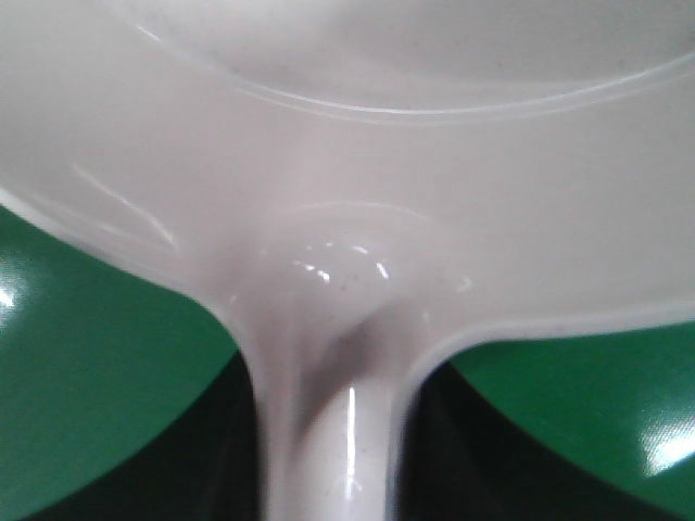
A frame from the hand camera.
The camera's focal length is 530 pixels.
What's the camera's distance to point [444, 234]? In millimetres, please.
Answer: 110
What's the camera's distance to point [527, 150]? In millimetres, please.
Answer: 111
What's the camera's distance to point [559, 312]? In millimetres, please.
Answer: 124
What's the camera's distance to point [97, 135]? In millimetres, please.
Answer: 108
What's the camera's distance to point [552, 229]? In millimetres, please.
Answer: 107
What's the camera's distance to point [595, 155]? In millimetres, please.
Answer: 108
